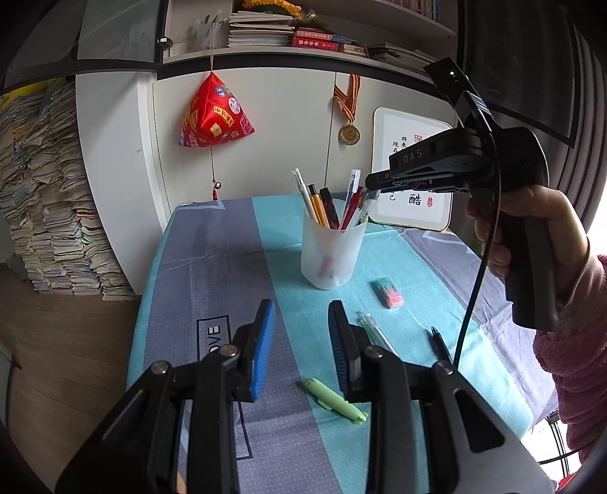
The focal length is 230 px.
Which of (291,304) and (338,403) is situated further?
(291,304)

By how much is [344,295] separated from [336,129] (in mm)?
546

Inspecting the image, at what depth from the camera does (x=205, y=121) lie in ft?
1.31

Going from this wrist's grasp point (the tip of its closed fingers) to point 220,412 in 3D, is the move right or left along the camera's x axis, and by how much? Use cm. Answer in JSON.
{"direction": "left", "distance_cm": 2.1}

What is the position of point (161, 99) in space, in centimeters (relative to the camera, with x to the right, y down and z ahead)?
(-39.6, -40.8, 45.0)

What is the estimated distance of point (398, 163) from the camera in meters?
0.16

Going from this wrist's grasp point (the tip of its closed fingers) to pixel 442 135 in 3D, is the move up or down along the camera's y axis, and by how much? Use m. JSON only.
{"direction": "up", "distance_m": 0.106}

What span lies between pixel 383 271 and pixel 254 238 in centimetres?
21.2

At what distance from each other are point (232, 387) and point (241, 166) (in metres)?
0.67

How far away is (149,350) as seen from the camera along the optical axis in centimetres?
19.7

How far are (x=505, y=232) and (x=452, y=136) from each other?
0.08 metres

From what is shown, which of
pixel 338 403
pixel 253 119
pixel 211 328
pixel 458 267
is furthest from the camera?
pixel 253 119

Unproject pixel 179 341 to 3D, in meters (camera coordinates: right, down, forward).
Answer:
(-0.139, 0.103, 0.216)

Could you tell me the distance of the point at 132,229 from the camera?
59.9 cm

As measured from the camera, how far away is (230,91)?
0.47 m

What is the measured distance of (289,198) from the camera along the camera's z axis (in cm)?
50.2

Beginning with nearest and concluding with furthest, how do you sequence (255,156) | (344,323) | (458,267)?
(344,323), (458,267), (255,156)

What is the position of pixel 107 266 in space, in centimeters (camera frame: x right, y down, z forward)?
(-83.3, 7.6, 71.5)

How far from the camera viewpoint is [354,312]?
27.2 cm

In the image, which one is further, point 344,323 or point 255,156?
point 255,156

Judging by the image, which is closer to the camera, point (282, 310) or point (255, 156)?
point (282, 310)

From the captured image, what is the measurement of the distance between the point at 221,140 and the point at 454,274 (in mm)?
585

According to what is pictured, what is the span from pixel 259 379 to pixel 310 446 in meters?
0.15

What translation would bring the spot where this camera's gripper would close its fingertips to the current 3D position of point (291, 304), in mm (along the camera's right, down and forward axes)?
(-16, 33, 146)

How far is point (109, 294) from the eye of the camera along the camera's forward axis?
795 mm

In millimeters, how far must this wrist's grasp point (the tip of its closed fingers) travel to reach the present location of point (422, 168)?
128

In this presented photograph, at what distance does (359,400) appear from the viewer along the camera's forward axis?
2.58 inches
